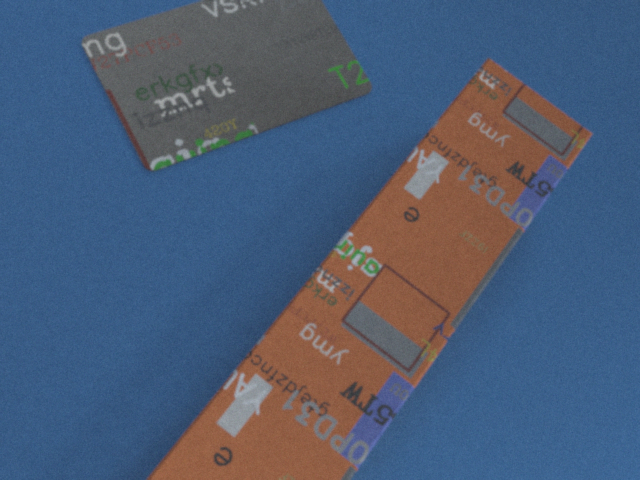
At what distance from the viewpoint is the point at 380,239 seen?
291mm

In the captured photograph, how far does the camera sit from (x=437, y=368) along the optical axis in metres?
0.327

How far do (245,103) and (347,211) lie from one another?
0.164 ft

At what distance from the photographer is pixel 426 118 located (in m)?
0.364

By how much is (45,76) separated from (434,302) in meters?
0.148

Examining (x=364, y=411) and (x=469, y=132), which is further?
(x=469, y=132)

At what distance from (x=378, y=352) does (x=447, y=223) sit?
4.5 cm

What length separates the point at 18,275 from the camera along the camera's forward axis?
0.310m

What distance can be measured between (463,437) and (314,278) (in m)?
0.077

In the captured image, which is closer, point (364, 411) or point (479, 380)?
point (364, 411)

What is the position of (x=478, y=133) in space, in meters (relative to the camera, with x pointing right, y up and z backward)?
(0.047, 0.032, -0.313)

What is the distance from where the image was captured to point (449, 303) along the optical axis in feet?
0.945

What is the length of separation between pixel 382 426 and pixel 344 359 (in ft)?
0.065

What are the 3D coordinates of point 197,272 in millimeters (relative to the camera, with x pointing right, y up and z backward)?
(-38, -10, -323)

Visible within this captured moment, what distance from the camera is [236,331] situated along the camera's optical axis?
0.318 m

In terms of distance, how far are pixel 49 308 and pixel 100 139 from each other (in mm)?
59

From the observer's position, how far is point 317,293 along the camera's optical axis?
281 mm

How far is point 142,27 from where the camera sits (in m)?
0.353

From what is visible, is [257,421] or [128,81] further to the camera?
[128,81]

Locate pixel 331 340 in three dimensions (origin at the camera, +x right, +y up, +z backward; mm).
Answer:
(3, -26, -276)

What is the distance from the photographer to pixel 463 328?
335mm

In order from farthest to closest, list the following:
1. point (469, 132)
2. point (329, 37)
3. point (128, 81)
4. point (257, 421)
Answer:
point (329, 37) → point (128, 81) → point (469, 132) → point (257, 421)

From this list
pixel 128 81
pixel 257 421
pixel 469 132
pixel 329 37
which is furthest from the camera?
pixel 329 37
